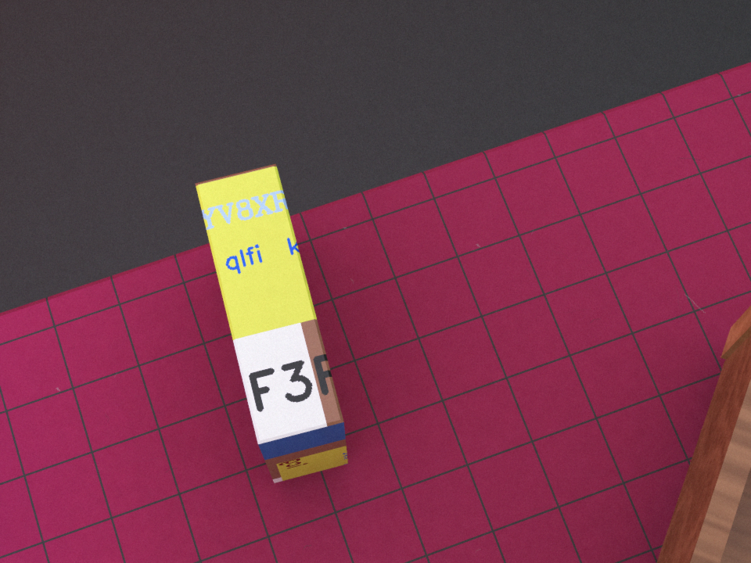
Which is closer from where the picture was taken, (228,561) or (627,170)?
(228,561)

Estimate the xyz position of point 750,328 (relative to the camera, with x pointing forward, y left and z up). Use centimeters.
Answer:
(42.8, -12.1, -1.5)

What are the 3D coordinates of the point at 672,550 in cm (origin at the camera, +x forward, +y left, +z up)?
(42.2, -9.4, -8.6)

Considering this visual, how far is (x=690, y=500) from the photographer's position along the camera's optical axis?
1.395ft

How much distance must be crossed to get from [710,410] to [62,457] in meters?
0.225

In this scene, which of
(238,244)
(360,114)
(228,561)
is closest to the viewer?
(238,244)

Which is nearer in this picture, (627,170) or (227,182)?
(227,182)

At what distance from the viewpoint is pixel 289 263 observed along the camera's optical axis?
415 millimetres

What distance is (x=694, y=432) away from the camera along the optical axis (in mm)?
470

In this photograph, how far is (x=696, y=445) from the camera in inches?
17.90

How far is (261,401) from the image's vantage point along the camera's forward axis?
401mm

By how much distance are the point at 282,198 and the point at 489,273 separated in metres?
0.100

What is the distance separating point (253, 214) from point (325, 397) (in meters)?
0.064

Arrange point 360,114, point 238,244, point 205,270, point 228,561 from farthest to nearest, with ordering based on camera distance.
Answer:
point 360,114
point 205,270
point 228,561
point 238,244

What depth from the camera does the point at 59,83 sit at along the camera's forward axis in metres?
1.550

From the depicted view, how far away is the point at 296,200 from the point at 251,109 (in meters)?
0.127

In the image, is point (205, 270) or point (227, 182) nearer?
point (227, 182)

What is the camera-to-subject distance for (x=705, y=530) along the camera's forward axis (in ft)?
1.273

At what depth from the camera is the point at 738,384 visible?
16.50 inches

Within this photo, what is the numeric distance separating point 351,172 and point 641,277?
1.043 m

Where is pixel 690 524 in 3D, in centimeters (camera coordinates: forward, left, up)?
(40.9, -9.7, -7.5)

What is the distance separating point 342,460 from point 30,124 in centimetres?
117.0

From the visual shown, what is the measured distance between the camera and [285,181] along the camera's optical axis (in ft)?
4.960
